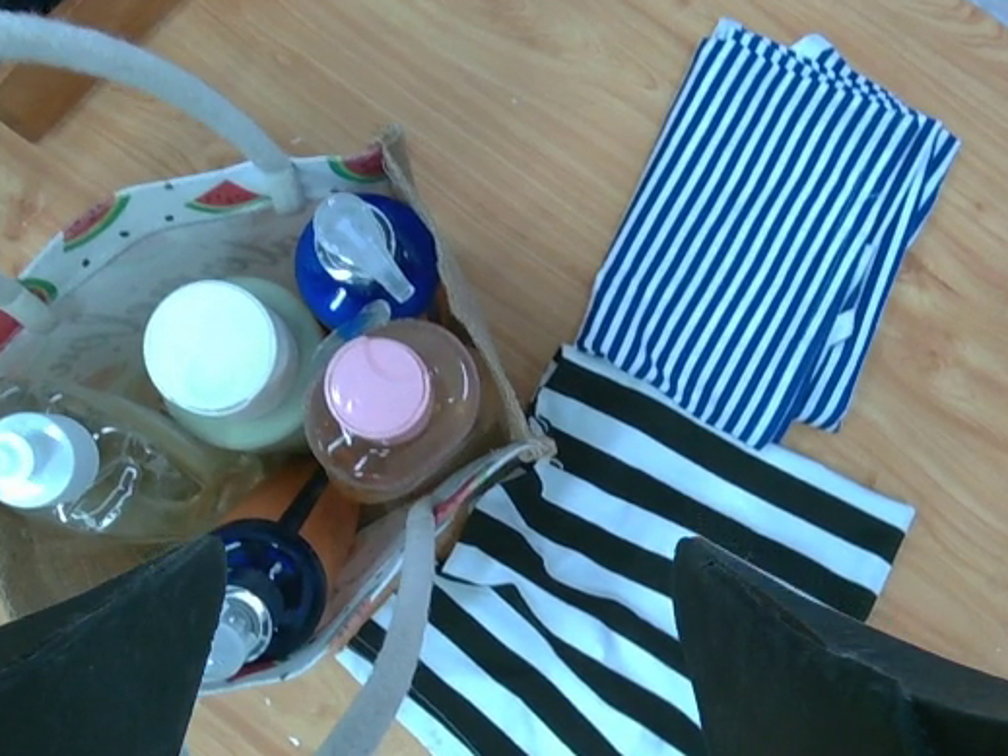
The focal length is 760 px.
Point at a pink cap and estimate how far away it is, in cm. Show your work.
Pixel: (377, 385)
Edges: (325, 389), (430, 389)
Size in the image = 430 - 325 = 105 px
True size: about 3.0 cm
Depth = focal length * true size / size in the image = 760 * 3.0 / 105 = 21.7 cm
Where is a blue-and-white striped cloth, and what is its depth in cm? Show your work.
Pixel: (779, 210)
Edges: (691, 412), (846, 64)
Size in the image = sqrt((846 - 691)^2 + (412 - 64)^2) = 381 px
True size: about 21.9 cm
Depth = focal length * true size / size in the image = 760 * 21.9 / 381 = 43.7 cm
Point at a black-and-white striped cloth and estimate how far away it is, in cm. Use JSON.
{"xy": [550, 702], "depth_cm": 40.9}
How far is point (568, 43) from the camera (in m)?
0.429
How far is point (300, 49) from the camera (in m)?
0.428
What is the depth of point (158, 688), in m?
0.121
